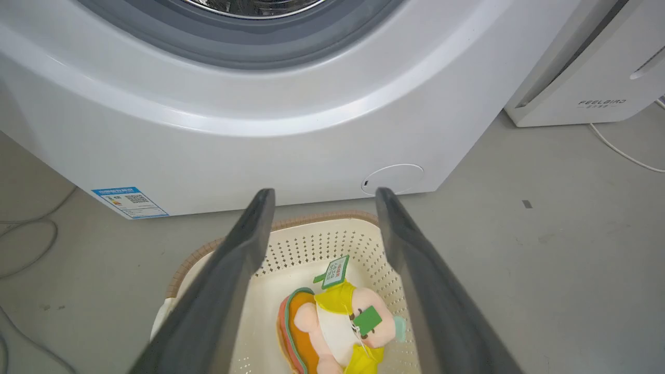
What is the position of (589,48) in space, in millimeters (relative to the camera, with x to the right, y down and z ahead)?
(515, -262, 469)

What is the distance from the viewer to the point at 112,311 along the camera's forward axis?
0.419m

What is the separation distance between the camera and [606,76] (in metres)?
0.515

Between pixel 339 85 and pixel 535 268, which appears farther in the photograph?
pixel 535 268

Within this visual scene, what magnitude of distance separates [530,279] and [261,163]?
0.533 meters

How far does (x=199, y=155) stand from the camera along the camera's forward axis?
343 mm

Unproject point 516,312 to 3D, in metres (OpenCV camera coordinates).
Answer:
(0.330, 0.234, 0.436)

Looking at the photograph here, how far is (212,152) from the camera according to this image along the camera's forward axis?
342mm

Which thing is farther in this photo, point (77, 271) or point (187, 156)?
point (77, 271)

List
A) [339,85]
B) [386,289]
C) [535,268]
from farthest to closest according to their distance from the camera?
[535,268], [386,289], [339,85]

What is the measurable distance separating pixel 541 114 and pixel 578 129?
0.184m

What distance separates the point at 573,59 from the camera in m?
0.513

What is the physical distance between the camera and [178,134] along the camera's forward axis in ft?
1.007

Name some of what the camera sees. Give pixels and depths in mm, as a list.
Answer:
- basket (311, 244): 405 mm

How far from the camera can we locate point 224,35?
264 mm

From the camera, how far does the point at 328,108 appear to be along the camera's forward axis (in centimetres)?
32.1

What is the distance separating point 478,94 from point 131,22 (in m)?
0.371

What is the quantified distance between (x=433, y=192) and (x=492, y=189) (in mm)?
142
